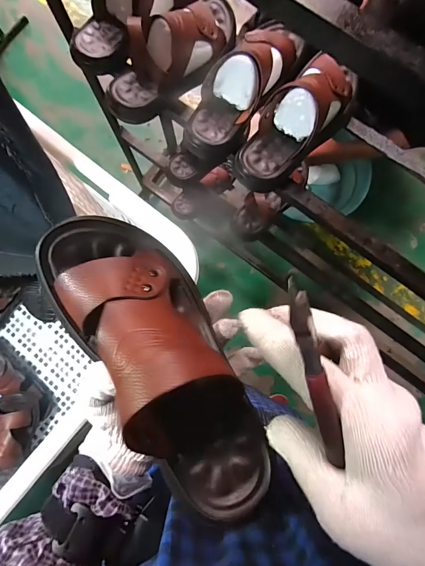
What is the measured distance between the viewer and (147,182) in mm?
1238

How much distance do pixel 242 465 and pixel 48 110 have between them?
5.472ft

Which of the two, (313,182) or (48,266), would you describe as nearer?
(48,266)

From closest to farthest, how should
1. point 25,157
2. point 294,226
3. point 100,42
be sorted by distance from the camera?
point 25,157 → point 100,42 → point 294,226

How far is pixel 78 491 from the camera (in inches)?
9.92

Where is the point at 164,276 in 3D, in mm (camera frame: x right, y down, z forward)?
(-37, -5, 253)

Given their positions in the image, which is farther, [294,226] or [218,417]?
[294,226]

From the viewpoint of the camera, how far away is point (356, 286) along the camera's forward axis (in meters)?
1.335

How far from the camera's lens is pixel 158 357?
20.9 centimetres

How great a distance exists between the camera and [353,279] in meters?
1.338

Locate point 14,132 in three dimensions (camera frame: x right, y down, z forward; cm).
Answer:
(-29.4, -22.4, 48.4)

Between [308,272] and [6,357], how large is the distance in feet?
2.849

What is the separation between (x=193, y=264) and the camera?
1.838ft

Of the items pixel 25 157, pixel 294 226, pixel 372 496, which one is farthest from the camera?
pixel 294 226

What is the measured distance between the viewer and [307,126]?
51.9 cm

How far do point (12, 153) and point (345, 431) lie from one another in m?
0.578

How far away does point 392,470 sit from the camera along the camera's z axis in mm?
143

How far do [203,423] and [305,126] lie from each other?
47.3cm

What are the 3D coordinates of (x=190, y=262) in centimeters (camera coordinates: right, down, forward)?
(-3.7, -3.6, 56.1)

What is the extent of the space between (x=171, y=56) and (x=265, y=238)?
18.21 inches

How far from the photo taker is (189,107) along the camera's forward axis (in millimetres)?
598

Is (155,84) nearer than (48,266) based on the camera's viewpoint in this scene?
No

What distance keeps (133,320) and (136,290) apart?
2.2 centimetres
